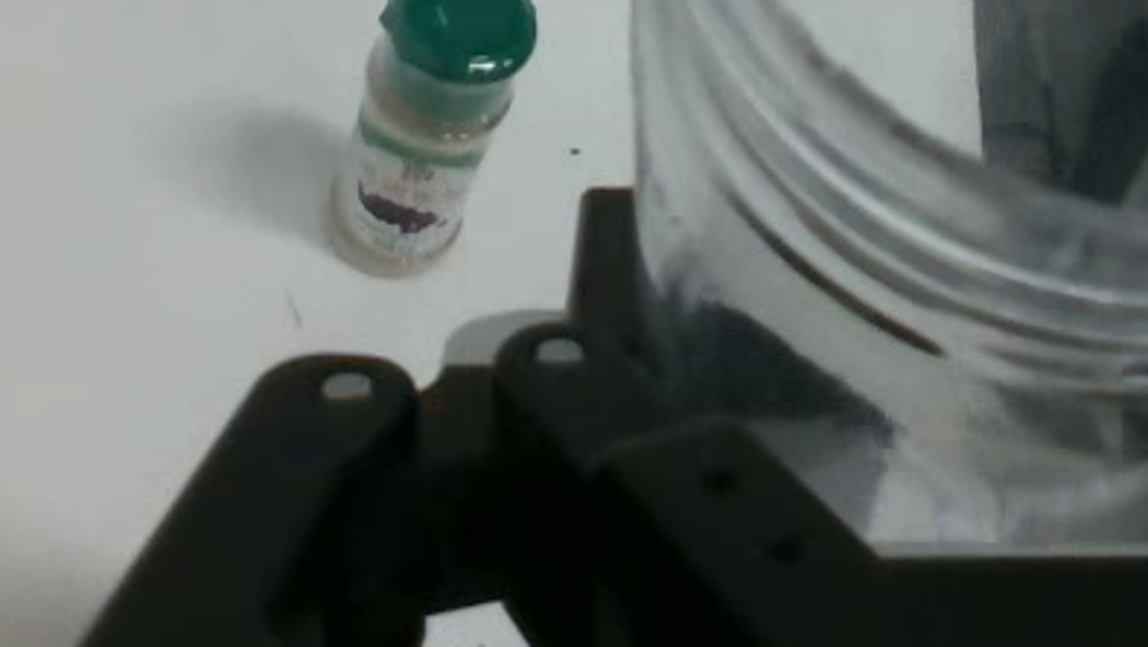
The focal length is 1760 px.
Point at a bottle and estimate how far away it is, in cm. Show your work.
Pixel: (455, 39)
Edges: (366, 93), (487, 142)
Apparent size = sqrt((487 - 366)**2 + (142 - 93)**2) = 131 px
Actual size ~ 3.3 cm
Depth = focal length * actual size / apparent size = 1760 * 3.3 / 131 = 44.3 cm
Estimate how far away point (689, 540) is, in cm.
11.1
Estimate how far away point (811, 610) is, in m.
0.104
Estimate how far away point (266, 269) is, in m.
0.489
